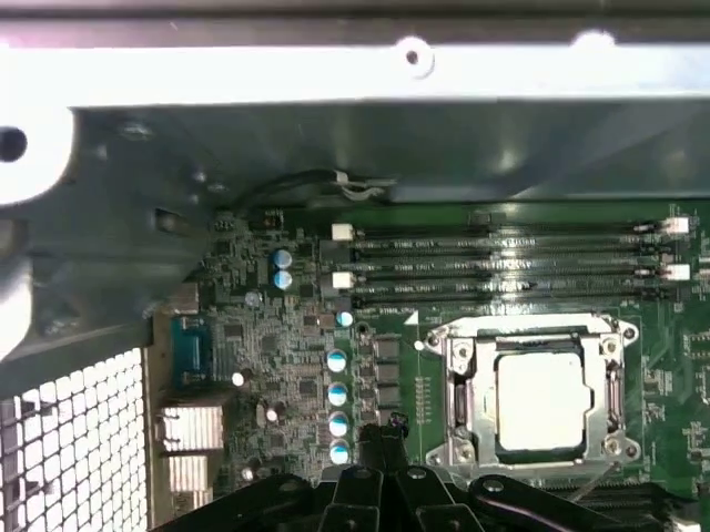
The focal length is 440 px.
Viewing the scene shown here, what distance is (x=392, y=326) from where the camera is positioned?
20.5cm

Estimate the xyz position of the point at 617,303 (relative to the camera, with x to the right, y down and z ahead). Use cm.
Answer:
(12.6, 1.5, 20.8)

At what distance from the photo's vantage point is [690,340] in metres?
0.21

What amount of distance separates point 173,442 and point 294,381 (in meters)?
0.06

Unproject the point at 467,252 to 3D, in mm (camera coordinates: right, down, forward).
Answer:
(53, -9, 205)

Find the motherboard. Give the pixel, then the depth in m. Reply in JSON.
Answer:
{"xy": [279, 367], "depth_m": 0.203}

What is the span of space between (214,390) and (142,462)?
0.04 metres

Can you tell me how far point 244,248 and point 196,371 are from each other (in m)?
0.06

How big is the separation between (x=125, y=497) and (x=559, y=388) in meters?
0.18

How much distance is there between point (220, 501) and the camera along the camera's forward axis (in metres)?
0.09

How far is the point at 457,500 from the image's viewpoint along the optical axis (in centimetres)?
10.4

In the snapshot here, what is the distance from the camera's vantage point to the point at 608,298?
207 millimetres

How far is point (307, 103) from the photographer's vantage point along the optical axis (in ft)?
0.18

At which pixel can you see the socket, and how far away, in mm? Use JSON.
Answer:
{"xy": [466, 382], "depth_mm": 200}

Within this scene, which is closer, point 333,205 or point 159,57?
point 159,57

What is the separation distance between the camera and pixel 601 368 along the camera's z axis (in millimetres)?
202

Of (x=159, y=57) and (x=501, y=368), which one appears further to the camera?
(x=501, y=368)

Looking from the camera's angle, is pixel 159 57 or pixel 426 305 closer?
pixel 159 57

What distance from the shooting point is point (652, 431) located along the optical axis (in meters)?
0.21
